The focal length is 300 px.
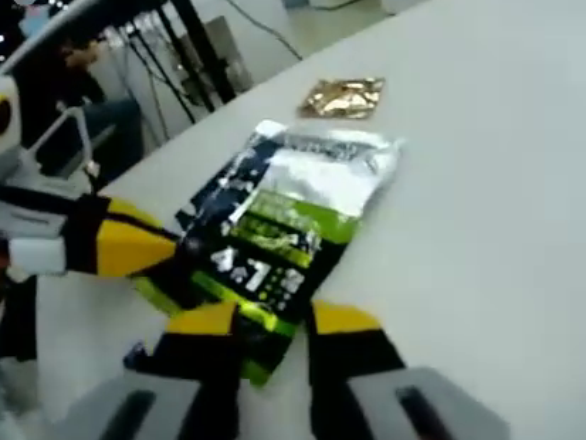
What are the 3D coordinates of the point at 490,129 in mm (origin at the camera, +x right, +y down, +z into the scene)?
(144, -58, 174)

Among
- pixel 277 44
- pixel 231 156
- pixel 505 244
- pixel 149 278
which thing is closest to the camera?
pixel 505 244

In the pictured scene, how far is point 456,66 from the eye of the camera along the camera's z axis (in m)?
0.227

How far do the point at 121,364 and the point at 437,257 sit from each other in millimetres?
178

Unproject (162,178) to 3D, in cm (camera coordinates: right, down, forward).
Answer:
(-10.9, -3.3, 23.0)

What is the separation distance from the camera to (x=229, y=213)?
17.7cm

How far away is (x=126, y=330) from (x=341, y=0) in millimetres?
3497

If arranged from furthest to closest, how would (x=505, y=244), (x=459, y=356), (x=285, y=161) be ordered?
(x=285, y=161) → (x=505, y=244) → (x=459, y=356)

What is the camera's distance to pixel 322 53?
29.4 cm

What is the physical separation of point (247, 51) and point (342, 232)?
1.749 meters

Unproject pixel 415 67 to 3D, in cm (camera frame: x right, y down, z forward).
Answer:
(11.9, -13.9, 23.7)

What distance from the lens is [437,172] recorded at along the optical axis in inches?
6.59

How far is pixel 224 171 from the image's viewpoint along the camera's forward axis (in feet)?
0.672

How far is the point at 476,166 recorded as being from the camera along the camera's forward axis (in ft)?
0.527

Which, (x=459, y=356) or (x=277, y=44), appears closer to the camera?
(x=459, y=356)

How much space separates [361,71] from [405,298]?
21.5 cm

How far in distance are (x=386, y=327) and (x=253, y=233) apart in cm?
8.6

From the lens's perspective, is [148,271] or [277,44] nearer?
[148,271]

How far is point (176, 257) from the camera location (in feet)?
0.543

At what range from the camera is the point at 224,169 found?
0.675 feet

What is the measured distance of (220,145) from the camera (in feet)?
0.763

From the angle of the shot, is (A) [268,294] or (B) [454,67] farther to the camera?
(B) [454,67]

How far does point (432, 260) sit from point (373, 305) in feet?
0.120
